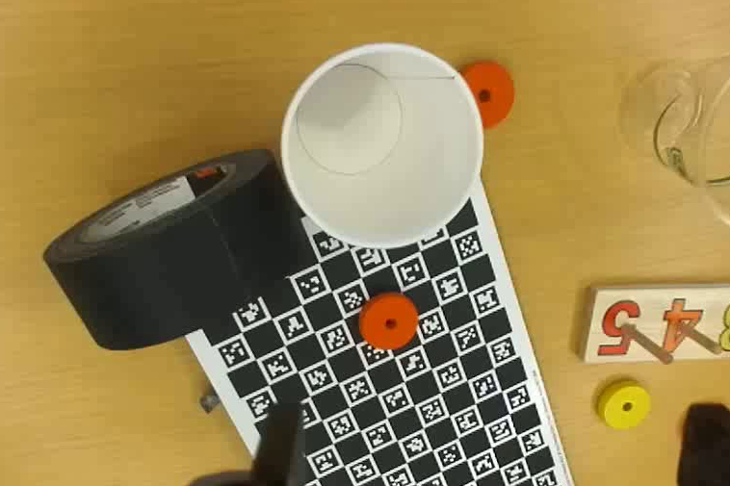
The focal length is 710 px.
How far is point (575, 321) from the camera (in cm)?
48.2
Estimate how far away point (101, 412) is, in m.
0.454
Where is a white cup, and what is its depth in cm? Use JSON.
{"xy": [382, 127], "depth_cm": 40.1}
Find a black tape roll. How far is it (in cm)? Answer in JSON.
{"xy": [177, 255], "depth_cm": 30.1}
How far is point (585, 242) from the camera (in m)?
0.458
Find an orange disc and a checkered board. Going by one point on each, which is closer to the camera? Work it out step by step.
Orange disc: at (489, 82), depth ≈ 39.7 cm
Checkered board: at (430, 425), depth ≈ 48.3 cm
Compare the depths: 39.7 < 48.3
Answer: orange disc
